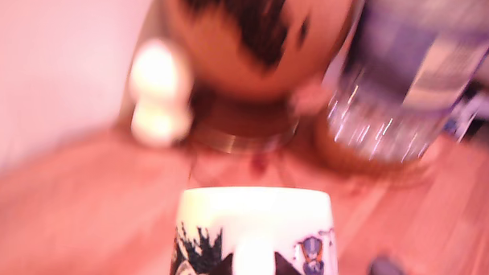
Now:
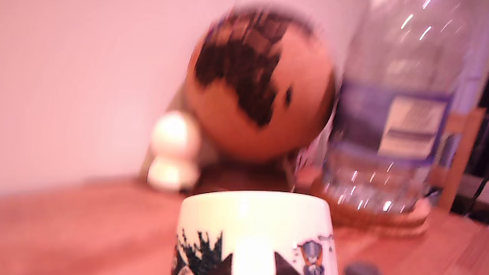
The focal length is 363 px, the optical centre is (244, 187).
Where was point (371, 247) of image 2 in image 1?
[381, 202]
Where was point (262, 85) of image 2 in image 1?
[272, 16]
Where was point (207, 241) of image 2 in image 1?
moved
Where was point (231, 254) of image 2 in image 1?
moved
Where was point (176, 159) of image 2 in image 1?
[165, 106]
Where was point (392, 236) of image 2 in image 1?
[401, 184]
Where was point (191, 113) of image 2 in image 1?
[177, 41]
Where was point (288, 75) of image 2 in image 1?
[305, 1]
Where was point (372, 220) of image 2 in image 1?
[383, 171]
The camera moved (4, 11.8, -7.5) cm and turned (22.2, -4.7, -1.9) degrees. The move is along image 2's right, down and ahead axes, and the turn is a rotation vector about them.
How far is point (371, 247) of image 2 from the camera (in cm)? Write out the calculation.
In image 1: (381, 202)
Lens distortion: small
With the camera's turn undone = (381, 202) rotated by (-22.2, 4.7, 1.9) degrees = (430, 363)
Disparity in y = 363 - 247 = 116 px
Pixels from centre = 363 - 187 = 176 px
Depth = (focal length · move down - pixels from centre · move ahead) / disparity = (363 · 11.8 - 176 · (-7.5)) / 116 = (4283.4 - (-1320)) / 116 = 5603.4 / 116 = 48.3 cm
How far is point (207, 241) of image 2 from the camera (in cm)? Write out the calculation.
In image 1: it moved, so can't triangulate
Depth by eye ≈ 14.0 cm
